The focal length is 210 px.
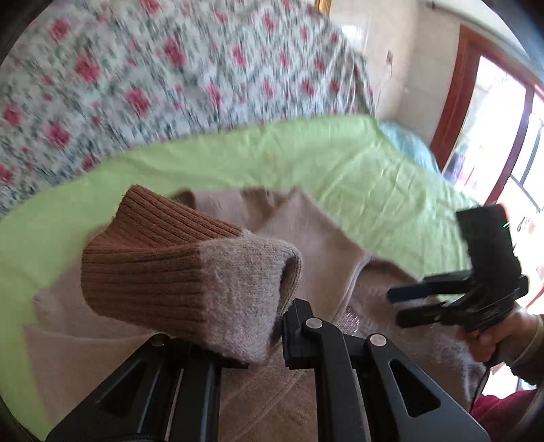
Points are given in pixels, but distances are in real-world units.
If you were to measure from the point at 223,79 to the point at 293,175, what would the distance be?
0.839 ft

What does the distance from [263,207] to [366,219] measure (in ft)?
0.679

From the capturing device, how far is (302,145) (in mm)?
422

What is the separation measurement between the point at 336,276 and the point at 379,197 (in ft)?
0.878

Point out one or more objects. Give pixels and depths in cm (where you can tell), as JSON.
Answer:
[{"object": "beige sweater", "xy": [299, 245]}, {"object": "green sheet", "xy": [357, 170], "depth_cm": 41.1}, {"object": "floral bedding", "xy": [136, 78], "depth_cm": 23.0}]

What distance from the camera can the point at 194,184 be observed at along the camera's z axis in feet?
1.033

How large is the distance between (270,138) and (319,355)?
41.6 cm

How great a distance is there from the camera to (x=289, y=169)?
374 millimetres

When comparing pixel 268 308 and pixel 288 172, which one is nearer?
pixel 268 308

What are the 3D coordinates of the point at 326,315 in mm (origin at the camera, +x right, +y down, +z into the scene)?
(52, 80, 171)

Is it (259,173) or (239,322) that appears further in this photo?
(259,173)

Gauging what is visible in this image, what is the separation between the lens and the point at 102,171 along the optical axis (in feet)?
0.847

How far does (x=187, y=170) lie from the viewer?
0.323 meters

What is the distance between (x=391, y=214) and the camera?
35.5cm

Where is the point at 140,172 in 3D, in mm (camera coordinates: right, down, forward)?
(-209, -89, 286)

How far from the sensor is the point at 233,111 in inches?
16.07

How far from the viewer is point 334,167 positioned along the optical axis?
15.81 inches

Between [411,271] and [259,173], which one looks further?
[259,173]
